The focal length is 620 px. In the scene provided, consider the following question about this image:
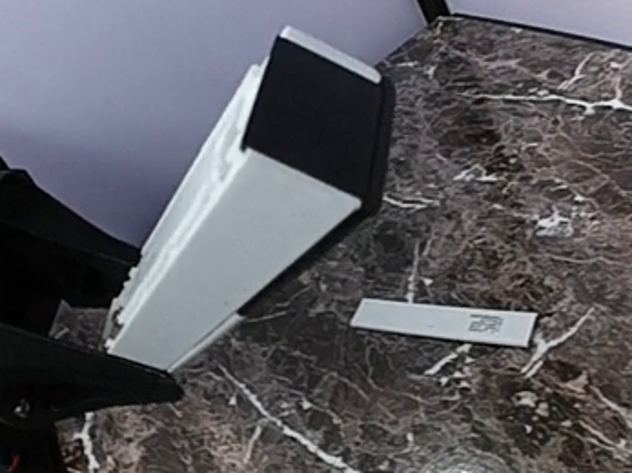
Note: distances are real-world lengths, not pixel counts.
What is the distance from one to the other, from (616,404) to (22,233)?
0.347 meters

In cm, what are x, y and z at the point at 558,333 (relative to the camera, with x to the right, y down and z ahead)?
(17.0, 6.9, 41.3)

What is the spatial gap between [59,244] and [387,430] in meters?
0.301

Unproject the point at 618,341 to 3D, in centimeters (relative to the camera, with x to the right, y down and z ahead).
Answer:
(20.4, 7.2, 38.5)

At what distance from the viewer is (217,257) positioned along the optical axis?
13.3 centimetres

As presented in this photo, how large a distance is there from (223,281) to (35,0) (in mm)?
622

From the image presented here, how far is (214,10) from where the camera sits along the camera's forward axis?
73.0 cm

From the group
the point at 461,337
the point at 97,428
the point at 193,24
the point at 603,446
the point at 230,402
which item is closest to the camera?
the point at 603,446

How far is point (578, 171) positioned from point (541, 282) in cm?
12.4

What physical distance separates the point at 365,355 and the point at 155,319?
338 millimetres

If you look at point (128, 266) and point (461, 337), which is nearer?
point (128, 266)

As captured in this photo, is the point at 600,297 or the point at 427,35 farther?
the point at 427,35

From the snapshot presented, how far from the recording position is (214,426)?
49.5 cm

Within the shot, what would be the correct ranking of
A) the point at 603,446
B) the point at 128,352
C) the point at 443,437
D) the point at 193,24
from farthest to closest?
the point at 193,24
the point at 443,437
the point at 603,446
the point at 128,352

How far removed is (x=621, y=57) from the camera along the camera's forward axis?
23.25 inches

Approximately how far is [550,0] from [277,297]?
48.0 centimetres

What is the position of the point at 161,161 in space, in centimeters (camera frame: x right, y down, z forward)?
(-19.4, -9.5, 76.4)

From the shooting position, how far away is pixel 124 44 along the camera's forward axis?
2.255 ft

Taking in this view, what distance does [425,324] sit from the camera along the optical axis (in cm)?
47.1

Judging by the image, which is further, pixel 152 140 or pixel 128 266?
pixel 152 140

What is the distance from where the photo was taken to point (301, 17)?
2.603 ft

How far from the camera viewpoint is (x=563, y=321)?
1.372 ft

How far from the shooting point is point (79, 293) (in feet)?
0.721
